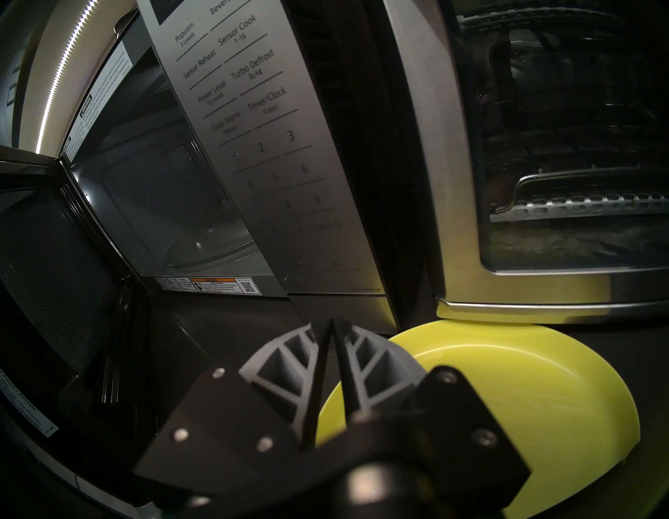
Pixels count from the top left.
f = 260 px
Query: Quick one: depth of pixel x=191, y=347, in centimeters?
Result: Approximately 28.8 cm
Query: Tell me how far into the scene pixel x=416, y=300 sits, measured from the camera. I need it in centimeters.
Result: Approximately 20.6 cm
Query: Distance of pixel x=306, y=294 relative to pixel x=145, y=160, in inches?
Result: Approximately 19.1 in
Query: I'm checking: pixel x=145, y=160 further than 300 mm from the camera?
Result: Yes
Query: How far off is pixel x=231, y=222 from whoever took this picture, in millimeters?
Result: Approximately 453 mm
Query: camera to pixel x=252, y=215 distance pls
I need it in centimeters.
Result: Approximately 16.7 cm
